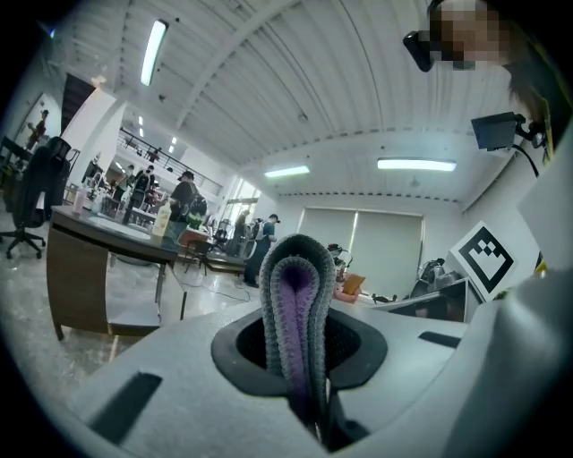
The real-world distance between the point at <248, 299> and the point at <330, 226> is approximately 2.9 m.
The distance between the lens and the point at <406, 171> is 2.0 m.
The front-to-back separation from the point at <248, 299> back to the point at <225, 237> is 2.4 m.
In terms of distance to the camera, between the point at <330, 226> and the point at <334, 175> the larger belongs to the point at <330, 226>.
